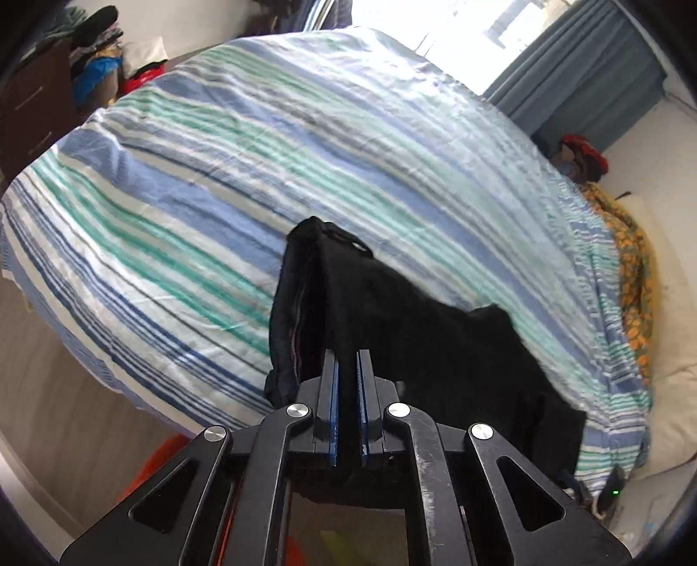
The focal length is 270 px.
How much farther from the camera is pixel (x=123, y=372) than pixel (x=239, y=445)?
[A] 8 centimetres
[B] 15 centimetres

A

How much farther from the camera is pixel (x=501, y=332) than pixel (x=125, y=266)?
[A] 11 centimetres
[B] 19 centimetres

A

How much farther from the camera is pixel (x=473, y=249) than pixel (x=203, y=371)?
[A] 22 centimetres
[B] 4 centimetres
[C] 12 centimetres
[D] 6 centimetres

A

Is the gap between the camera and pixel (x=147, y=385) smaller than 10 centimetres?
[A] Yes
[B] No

B

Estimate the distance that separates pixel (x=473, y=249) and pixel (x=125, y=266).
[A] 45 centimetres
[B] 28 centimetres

A

